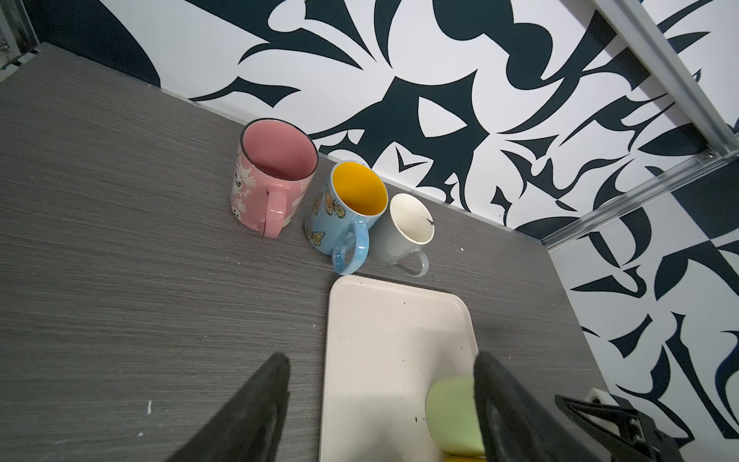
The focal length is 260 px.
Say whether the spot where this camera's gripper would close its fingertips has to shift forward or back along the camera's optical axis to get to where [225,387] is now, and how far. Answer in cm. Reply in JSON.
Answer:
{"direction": "forward", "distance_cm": 16.3}

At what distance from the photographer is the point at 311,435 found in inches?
10.87

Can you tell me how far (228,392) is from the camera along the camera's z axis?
25.8cm

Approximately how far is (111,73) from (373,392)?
54.4cm

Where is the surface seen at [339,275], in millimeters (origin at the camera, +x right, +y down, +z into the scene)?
(-56, 74, 387)

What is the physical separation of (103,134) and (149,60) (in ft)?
0.436

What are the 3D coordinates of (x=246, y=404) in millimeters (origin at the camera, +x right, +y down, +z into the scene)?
(-35, 46, 69)

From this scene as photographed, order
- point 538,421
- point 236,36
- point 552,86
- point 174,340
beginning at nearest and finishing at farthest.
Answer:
point 538,421 < point 174,340 < point 236,36 < point 552,86

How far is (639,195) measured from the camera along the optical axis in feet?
2.249

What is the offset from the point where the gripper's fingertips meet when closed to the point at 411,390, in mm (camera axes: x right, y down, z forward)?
(48, 167, 262)

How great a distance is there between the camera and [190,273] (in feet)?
0.954

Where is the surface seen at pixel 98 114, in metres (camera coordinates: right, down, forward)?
(-0.352, -0.127, 0.325)

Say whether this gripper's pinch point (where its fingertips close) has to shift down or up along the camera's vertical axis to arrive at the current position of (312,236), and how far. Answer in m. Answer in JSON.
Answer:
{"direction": "up", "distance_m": 0.032}

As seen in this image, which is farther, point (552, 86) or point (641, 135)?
point (641, 135)

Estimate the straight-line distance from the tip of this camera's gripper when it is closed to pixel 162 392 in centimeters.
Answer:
25.7

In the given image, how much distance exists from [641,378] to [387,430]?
2.299 ft

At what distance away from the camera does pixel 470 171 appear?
0.611 metres

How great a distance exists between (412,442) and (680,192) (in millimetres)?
835

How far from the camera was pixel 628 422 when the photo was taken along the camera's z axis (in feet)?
0.849

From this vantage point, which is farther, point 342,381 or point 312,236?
point 312,236

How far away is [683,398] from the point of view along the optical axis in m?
0.557

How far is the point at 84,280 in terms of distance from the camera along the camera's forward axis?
24.4 cm

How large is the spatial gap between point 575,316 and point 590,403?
1.686 ft

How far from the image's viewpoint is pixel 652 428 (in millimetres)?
251

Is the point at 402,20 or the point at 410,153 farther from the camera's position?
the point at 410,153

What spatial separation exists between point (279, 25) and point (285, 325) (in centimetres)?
37.6

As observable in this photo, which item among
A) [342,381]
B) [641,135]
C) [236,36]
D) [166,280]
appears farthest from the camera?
[641,135]
